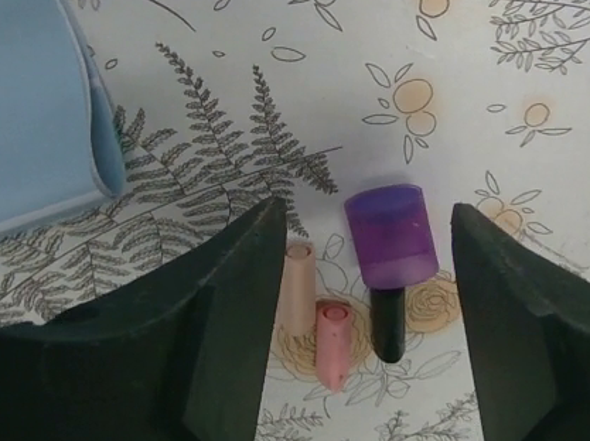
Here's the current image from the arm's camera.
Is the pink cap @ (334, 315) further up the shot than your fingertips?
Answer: no
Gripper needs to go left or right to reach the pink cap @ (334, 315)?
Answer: left
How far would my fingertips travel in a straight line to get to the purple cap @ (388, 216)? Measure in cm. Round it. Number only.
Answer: 3
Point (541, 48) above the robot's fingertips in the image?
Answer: yes
